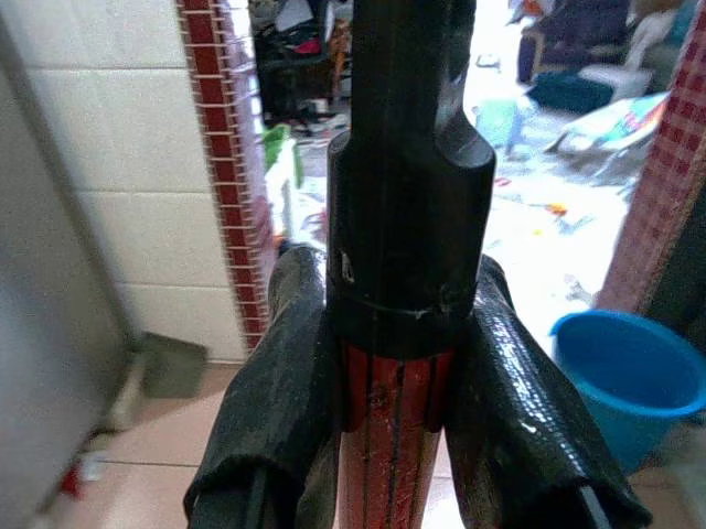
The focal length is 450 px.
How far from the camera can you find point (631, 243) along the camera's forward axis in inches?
41.03

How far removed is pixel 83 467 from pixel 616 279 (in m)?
1.276

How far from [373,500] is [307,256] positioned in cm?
5.4

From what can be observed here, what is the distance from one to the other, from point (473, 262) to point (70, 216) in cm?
98.9

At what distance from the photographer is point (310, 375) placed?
0.202 ft

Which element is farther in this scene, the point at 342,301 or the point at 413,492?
the point at 413,492

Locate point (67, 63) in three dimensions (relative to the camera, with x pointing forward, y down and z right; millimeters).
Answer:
(788, -357, -501)

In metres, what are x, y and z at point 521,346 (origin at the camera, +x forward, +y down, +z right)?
(0.065, 0.012, 0.024)

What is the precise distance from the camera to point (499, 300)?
0.247 feet

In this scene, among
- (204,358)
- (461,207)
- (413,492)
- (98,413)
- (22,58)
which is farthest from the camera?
(204,358)

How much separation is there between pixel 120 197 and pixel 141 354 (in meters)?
0.393

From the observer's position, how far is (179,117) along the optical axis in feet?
2.684

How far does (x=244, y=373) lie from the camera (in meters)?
0.064

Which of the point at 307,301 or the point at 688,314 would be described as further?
the point at 688,314

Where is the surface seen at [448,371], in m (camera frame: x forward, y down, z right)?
(0.072, 0.017, 0.015)

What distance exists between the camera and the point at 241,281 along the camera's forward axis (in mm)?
1010

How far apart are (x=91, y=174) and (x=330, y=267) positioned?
100.2cm

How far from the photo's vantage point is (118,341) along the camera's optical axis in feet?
3.292

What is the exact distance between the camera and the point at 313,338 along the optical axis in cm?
6.8

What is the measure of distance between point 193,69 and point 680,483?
3.935ft

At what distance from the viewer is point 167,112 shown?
815mm

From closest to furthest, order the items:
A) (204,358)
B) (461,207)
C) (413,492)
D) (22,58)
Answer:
(461,207), (413,492), (22,58), (204,358)

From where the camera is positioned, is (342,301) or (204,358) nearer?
(342,301)
